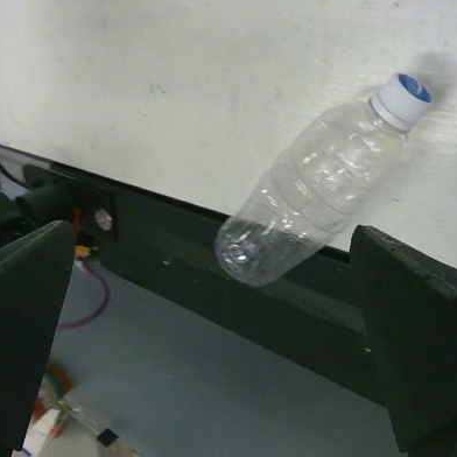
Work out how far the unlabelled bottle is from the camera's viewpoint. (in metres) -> 0.307 m
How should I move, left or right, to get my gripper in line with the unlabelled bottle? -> Right
